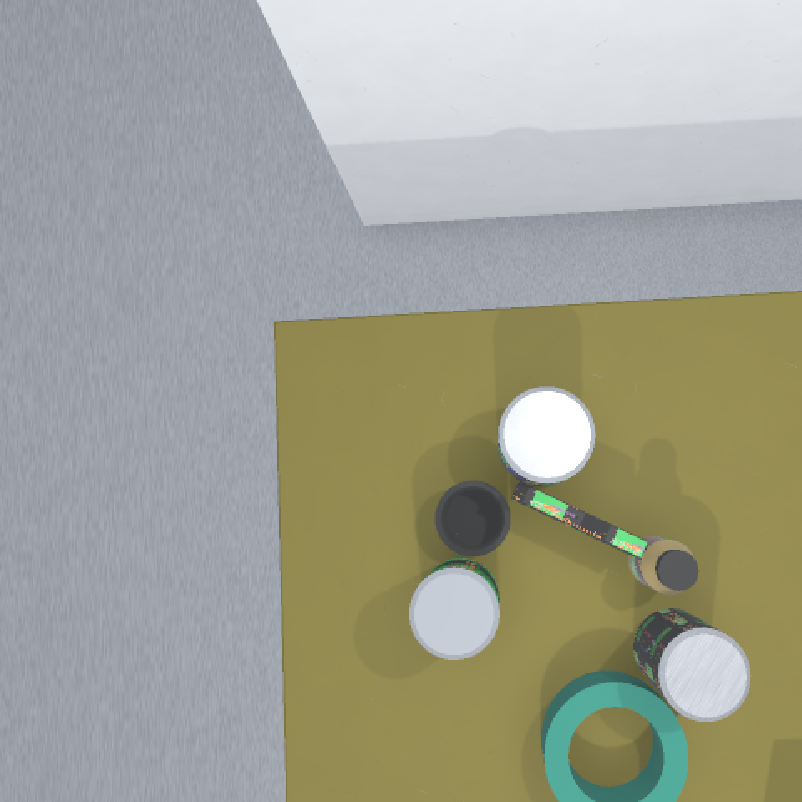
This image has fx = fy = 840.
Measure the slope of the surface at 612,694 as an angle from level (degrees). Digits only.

0

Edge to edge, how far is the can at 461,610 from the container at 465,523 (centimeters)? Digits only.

0.5

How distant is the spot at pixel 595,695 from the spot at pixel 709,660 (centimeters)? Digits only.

11.2

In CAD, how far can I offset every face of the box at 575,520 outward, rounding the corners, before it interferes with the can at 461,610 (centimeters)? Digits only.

6.2

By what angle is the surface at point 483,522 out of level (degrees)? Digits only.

0

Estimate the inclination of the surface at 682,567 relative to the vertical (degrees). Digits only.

90

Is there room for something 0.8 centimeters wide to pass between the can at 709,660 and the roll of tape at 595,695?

no

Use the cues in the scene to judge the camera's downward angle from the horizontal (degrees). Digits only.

80

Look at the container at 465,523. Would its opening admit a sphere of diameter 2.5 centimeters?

yes

